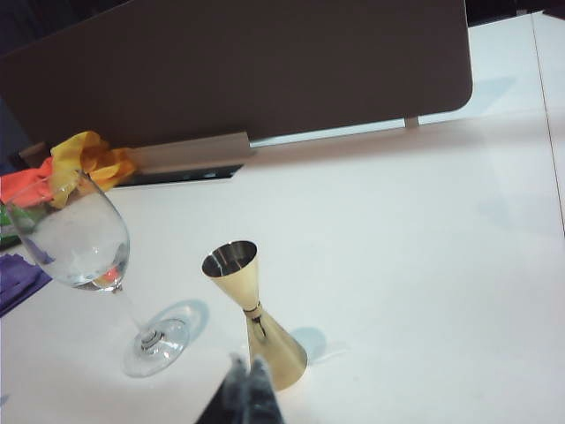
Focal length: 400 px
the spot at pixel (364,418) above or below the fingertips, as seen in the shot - below
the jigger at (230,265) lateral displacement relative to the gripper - 3.9 centimetres left
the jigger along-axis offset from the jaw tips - 18.1 centimetres
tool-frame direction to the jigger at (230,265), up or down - down
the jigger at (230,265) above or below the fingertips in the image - above
